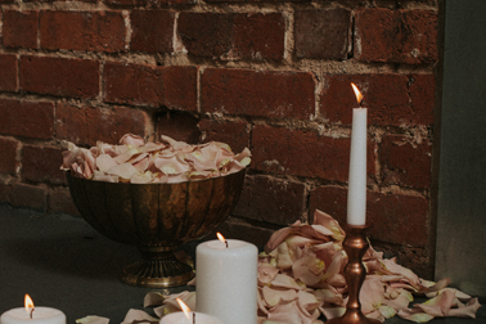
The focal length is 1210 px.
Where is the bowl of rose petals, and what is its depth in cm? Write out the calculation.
Position in the image: (154, 198)
Opposite edges: (71, 193), (235, 202)
Size in pixels = √((235 - 71)² + (202 - 193)²) = 164 px
True size ≈ 21.6 cm
Depth = focal length × true size / size in pixels = 1210 × 21.6 / 164 = 159.4 cm
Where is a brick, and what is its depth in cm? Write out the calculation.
Position in the image: (305, 153)
Opposite edges: (251, 145), (374, 163)
Size in pixels = √((374 - 251)² + (163 - 145)²) = 124 px
True size ≈ 17.8 cm
Depth = focal length × true size / size in pixels = 1210 × 17.8 / 124 = 173.7 cm
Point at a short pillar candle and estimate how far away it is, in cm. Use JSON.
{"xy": [230, 291], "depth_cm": 139.1}
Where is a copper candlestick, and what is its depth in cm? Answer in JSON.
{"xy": [354, 287], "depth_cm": 144.6}
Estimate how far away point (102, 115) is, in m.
1.970
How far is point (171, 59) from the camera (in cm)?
185.2
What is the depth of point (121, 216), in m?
1.568
